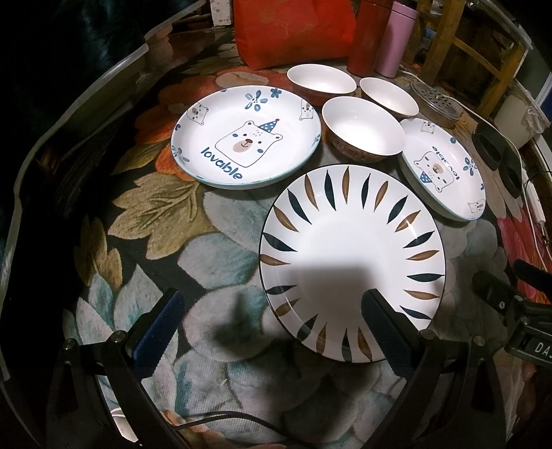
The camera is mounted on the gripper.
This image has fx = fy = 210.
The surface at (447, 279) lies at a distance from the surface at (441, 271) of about 4.4 cm.
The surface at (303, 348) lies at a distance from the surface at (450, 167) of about 35.5 cm.
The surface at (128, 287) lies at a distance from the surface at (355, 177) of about 28.5 cm.
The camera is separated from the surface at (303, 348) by 17.6 cm.
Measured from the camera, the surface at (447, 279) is 19.7 cm away.
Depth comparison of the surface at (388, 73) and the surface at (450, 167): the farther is the surface at (388, 73).
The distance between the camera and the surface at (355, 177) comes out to 22.2 cm.
